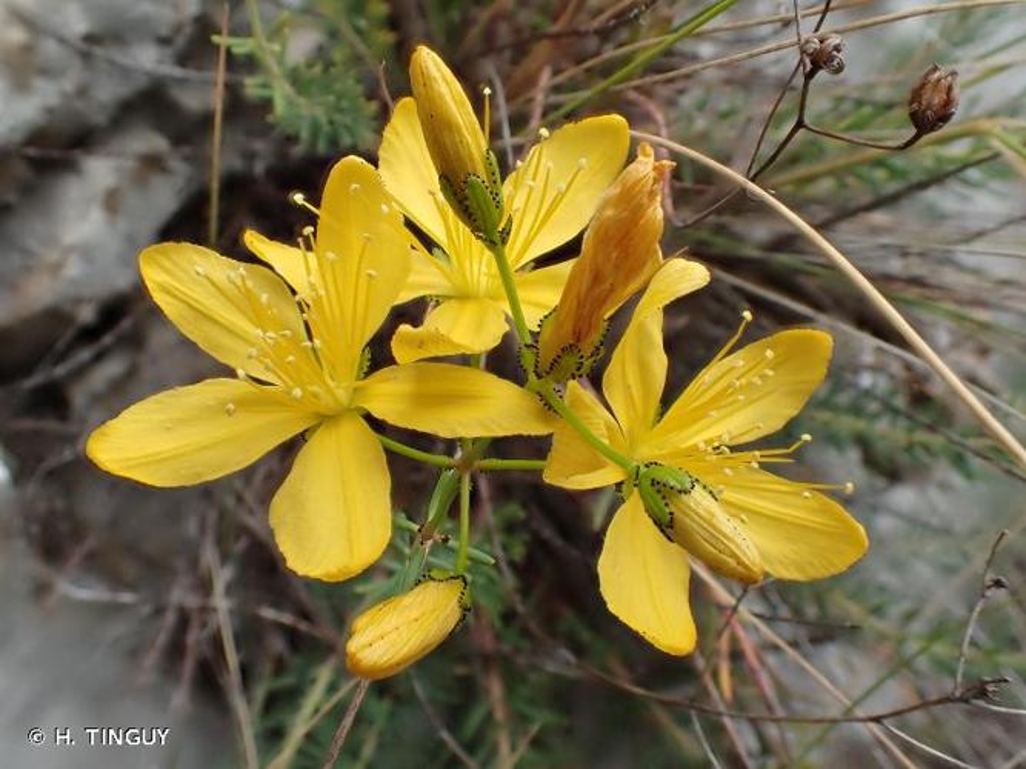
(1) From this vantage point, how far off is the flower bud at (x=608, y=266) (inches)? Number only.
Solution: 4.7
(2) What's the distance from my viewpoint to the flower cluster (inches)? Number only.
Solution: 5.3
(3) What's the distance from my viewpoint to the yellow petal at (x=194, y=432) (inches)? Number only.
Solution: 5.2
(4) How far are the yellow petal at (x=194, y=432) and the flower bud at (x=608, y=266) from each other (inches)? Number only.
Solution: 1.5
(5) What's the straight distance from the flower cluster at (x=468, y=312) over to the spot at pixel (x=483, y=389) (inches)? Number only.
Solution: 0.5
